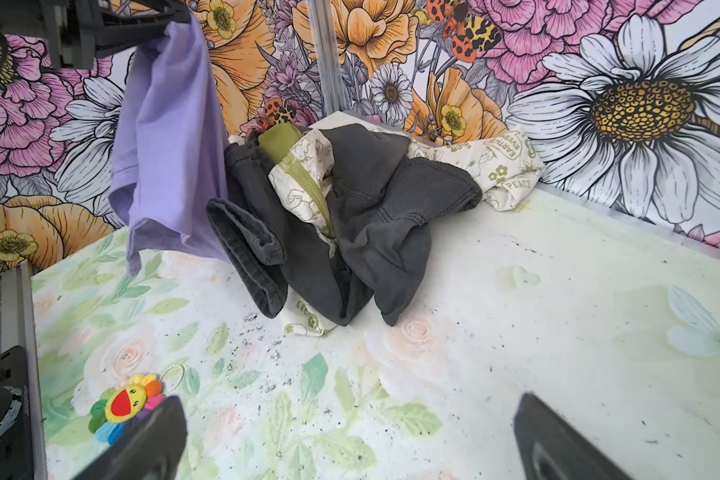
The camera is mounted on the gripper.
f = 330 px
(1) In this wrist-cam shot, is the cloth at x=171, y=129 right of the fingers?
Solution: No
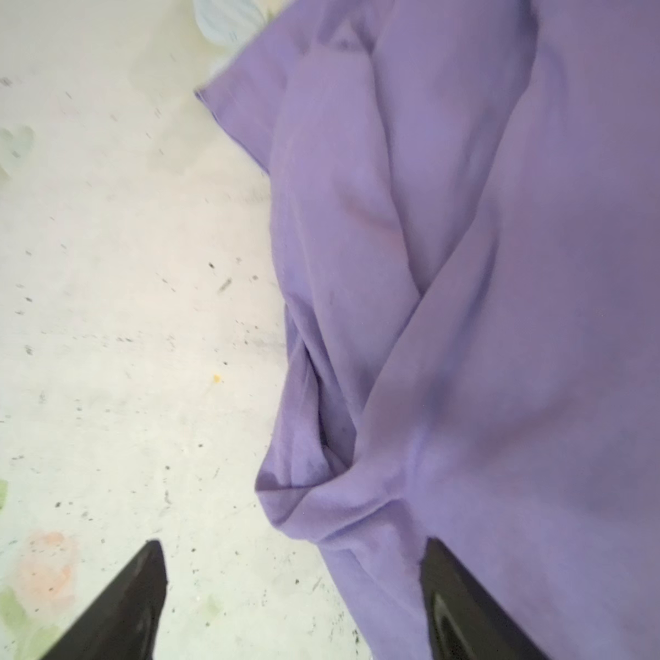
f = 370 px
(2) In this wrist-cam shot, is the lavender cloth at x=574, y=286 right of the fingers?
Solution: Yes
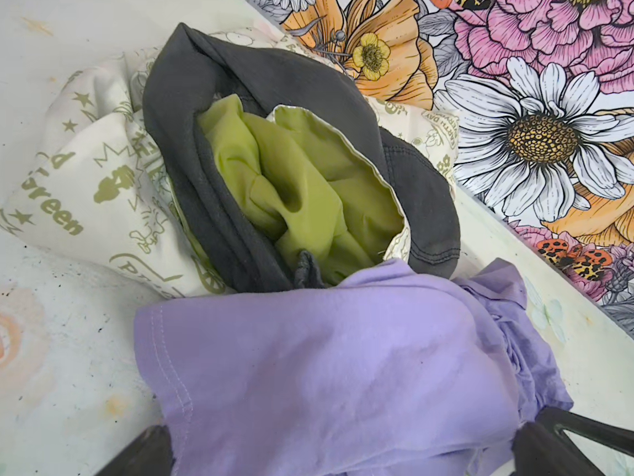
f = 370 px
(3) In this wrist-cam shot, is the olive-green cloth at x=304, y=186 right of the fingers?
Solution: No
